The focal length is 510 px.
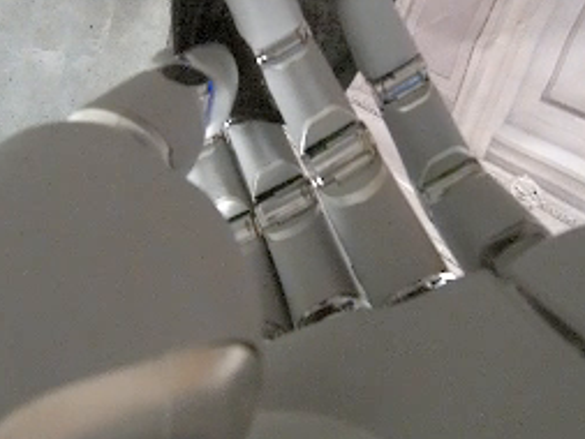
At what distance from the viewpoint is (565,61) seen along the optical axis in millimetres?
304

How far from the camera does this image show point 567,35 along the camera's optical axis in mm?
301

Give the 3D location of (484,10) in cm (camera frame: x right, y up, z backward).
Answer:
(12.4, 12.5, -33.2)

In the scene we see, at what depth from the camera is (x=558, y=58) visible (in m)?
0.307

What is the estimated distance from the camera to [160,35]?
2.797 feet

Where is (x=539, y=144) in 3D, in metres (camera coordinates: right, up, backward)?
(0.152, 0.044, -0.322)

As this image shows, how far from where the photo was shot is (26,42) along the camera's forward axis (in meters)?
0.718

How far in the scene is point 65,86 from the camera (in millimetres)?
794

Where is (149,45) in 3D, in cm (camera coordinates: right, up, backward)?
(-24.5, 27.4, -84.9)

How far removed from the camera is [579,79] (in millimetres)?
301

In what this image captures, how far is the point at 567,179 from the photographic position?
1.033 ft

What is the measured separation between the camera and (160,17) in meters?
0.833
